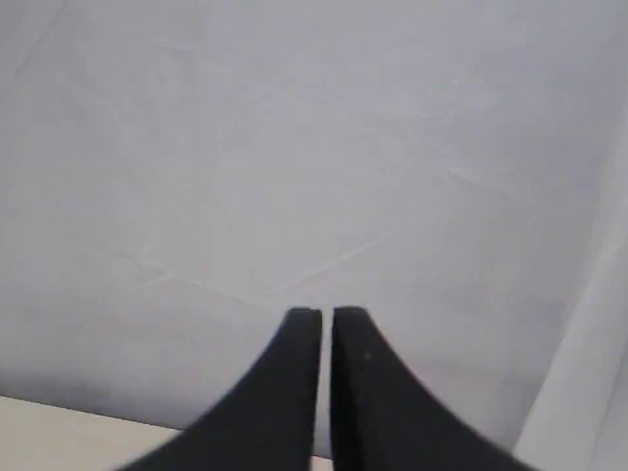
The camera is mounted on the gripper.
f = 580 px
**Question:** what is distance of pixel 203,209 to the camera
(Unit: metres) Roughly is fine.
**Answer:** 0.68 metres.

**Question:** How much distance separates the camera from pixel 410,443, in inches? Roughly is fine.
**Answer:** 3 inches.

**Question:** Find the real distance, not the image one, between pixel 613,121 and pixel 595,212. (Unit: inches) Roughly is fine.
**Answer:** 4 inches.

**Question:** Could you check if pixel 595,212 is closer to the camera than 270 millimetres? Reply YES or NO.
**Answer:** NO.

